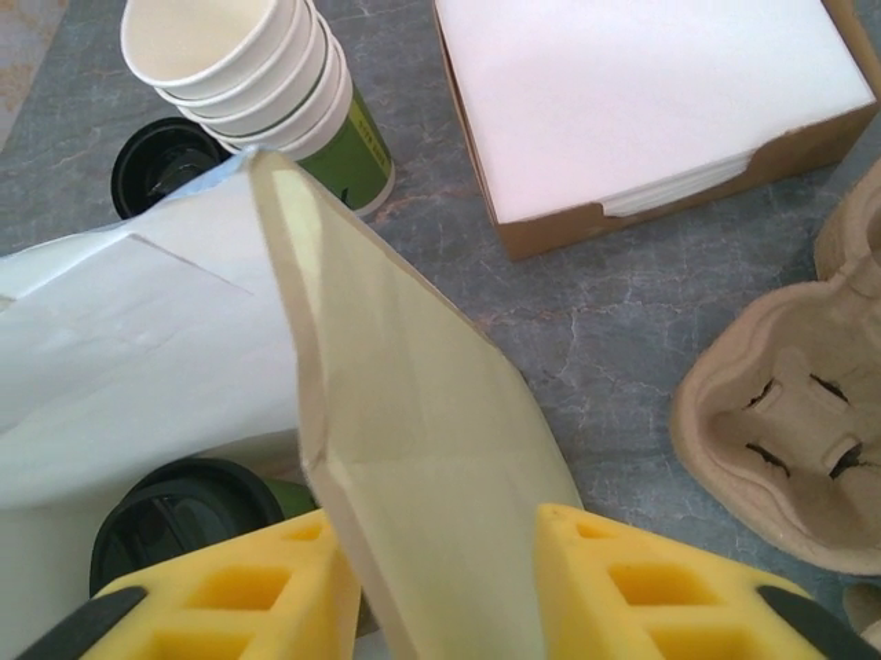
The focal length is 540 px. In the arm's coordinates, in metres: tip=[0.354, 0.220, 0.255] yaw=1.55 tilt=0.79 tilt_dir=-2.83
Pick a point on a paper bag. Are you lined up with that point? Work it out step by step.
Paper bag: at (432, 459)
Spot straight below the gripper: (448, 527)
Error right in the image ≈ -0.006 m
Error up in the image ≈ 0.012 m
Image right, in the arm's axes = (cos(yaw), sin(yaw)) = (cos(1.55), sin(1.55)) = (0.021, 1.000)
Image up, in the arm's axes = (-sin(yaw), cos(yaw)) = (-1.000, 0.021)
Move = error right · image right + error up · image up = -0.006 · (0.021, 1.000) + 0.012 · (-1.000, 0.021) = (-0.012, -0.006) m
Target = tip + move = (0.354, 0.220) + (-0.012, -0.006) = (0.342, 0.214) m
Distance to move = √((-0.012)² + (-0.006)²) = 0.013 m
Lined up (within 0.02 m)? 0.013 < 0.02, so yes
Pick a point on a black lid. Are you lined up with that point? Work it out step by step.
Black lid: at (190, 505)
Spot straight below the gripper: (448, 527)
Error right in the image ≈ -0.143 m
Error up in the image ≈ -0.003 m
Image right, in the arm's axes = (cos(yaw), sin(yaw)) = (cos(1.55), sin(1.55)) = (0.021, 1.000)
Image up, in the arm's axes = (-sin(yaw), cos(yaw)) = (-1.000, 0.021)
Move = error right · image right + error up · image up = -0.143 · (0.021, 1.000) + (-0.003) · (-1.000, 0.021) = (0.000, -0.143) m
Target = tip + move = (0.354, 0.220) + (0.000, -0.143) = (0.354, 0.077) m
Distance to move = √(0.000² + (-0.143)²) = 0.143 m
Lined up (within 0.02 m)? 0.143 ≥ 0.02, so no
